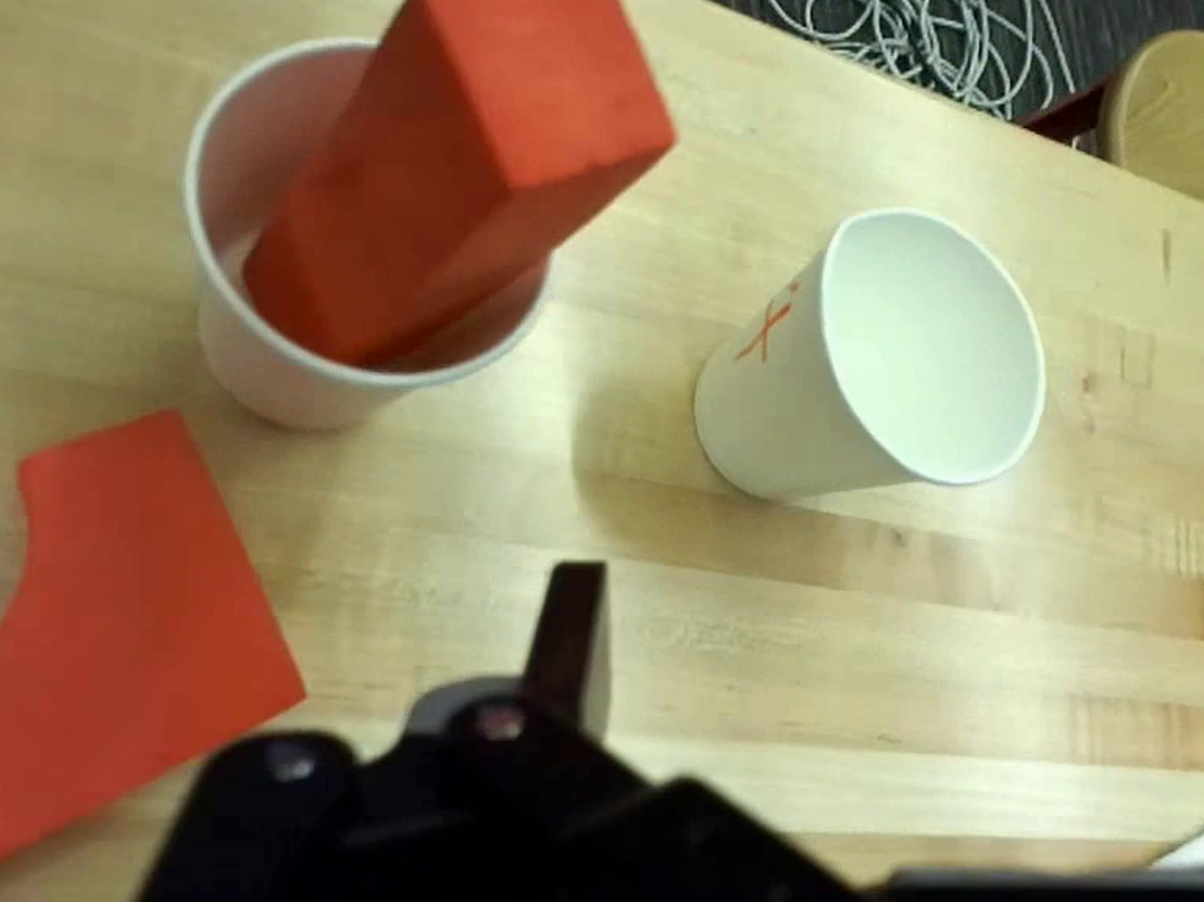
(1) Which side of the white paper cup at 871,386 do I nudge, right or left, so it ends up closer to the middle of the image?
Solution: right
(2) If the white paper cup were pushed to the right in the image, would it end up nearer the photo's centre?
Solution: no
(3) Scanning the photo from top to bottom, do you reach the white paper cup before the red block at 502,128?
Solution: no
